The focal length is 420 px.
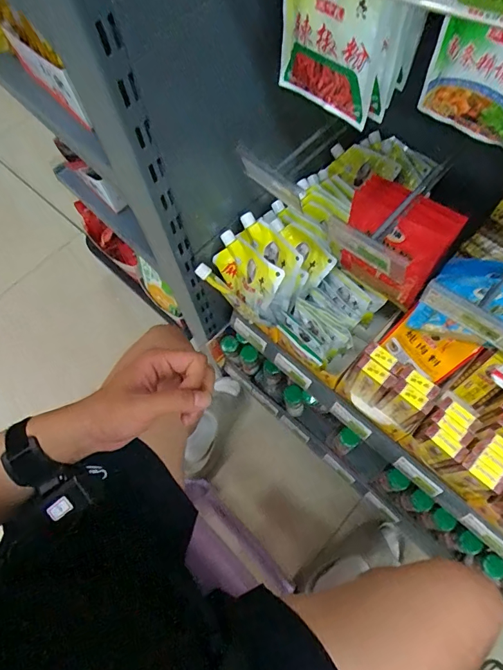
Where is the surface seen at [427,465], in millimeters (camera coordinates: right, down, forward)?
(294, 218, 702)

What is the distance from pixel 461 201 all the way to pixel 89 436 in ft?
2.22

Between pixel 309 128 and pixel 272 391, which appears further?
pixel 272 391

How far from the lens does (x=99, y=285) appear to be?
4.568ft

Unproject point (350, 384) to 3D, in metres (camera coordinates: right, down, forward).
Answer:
(0.175, 0.088, 0.744)

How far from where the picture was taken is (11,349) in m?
1.47

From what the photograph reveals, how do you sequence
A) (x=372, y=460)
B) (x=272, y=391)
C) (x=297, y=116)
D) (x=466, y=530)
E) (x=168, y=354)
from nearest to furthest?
(x=168, y=354) < (x=297, y=116) < (x=466, y=530) < (x=372, y=460) < (x=272, y=391)

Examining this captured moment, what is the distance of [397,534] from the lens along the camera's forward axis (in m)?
1.00

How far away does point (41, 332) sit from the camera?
1.46 metres

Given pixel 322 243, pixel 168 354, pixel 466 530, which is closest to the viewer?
pixel 168 354

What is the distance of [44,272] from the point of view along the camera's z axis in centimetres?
133.0

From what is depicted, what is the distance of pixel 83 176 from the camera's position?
0.86m

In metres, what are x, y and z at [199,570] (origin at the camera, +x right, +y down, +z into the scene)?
(-0.073, 0.331, 0.590)

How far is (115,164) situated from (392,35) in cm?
57.6

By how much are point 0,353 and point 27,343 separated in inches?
3.74

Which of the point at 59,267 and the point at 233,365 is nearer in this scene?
the point at 233,365

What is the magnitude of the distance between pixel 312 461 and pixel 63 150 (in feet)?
3.14

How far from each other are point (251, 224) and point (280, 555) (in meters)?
0.85

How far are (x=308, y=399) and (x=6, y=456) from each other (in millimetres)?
612

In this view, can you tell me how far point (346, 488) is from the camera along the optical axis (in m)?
1.09

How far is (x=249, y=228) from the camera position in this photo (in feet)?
2.25

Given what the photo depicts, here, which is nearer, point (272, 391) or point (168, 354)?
point (168, 354)

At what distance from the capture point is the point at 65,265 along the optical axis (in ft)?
4.37
